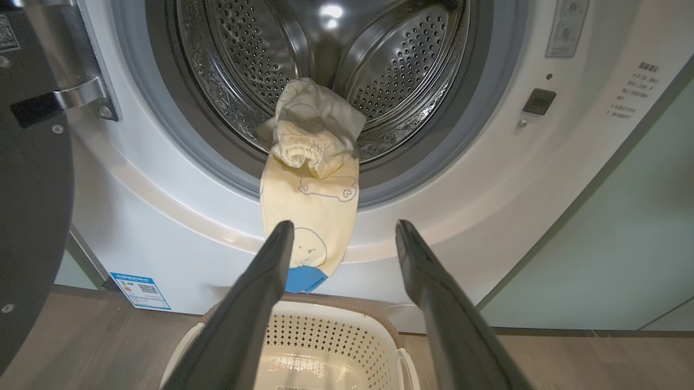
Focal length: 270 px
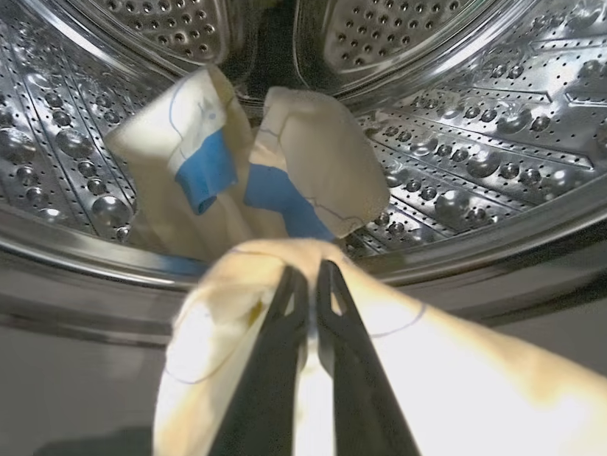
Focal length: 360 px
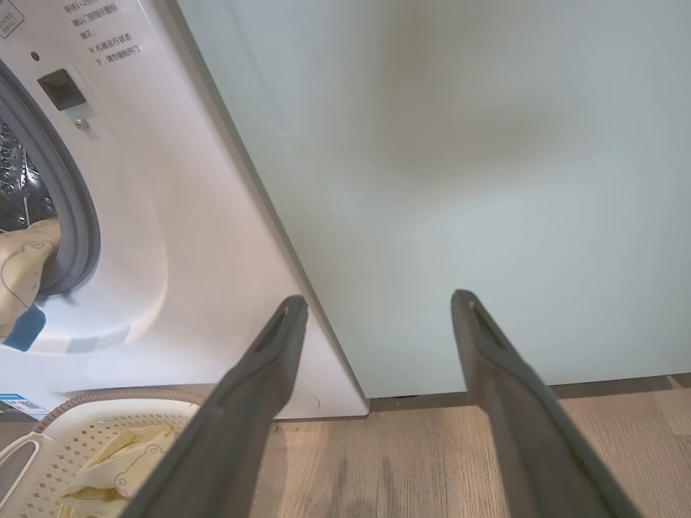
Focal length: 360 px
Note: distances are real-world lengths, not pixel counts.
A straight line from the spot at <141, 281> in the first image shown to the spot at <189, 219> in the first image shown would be 0.196m long.
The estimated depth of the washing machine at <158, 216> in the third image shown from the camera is 0.281m.
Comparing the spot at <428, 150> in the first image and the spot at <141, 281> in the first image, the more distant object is the spot at <141, 281> in the first image.
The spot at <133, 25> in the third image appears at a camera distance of 0.192m.
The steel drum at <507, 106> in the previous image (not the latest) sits 0.233m from the camera.
